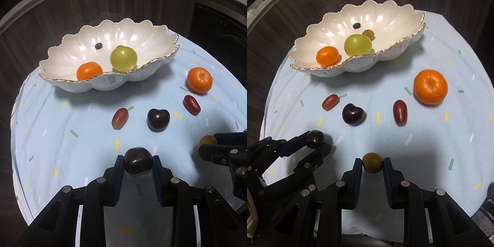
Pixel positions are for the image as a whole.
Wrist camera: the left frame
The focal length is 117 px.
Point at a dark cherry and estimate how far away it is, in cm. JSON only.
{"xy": [138, 160], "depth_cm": 10.6}
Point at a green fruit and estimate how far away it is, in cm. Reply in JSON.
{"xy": [123, 59], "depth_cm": 16.5}
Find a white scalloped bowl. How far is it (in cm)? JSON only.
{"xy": [145, 38], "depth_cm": 23.5}
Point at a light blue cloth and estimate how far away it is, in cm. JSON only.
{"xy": [63, 133], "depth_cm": 15.4}
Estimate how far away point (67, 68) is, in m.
0.20
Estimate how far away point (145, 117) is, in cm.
16.6
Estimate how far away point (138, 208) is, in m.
0.12
